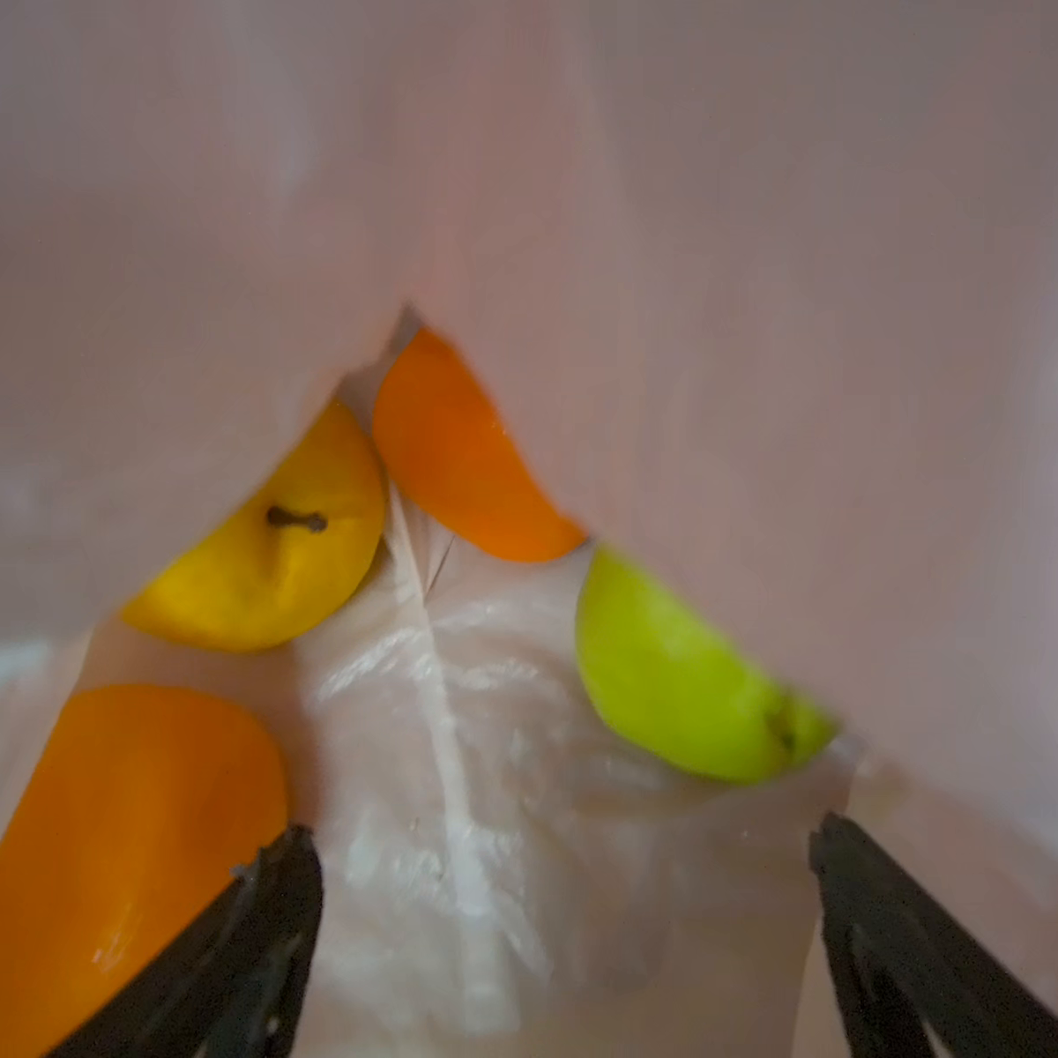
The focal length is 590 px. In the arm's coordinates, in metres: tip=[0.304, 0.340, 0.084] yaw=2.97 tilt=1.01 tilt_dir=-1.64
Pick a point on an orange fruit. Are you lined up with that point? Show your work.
Orange fruit: pixel (157, 802)
Where the gripper would land, going straight down: (606, 863)
Offset right in the picture ≈ -0.095 m
Offset up in the picture ≈ 0.011 m
Picture right, in the arm's axes = (cos(yaw), sin(yaw)) = (cos(2.97), sin(2.97)) = (-0.985, 0.171)
Picture up, in the arm's axes = (-sin(yaw), cos(yaw)) = (-0.171, -0.985)
Move = offset right × picture right + offset up × picture up = -0.095 × (-0.985, 0.171) + 0.011 × (-0.171, -0.985) = (0.092, -0.027) m
New position = tip + move = (0.304, 0.340) + (0.092, -0.027) = (0.396, 0.313) m
Distance to move = √(0.092² + (-0.027)²) = 0.096 m
Lined up (within 0.02 m)? 0.096 ≥ 0.02, so no
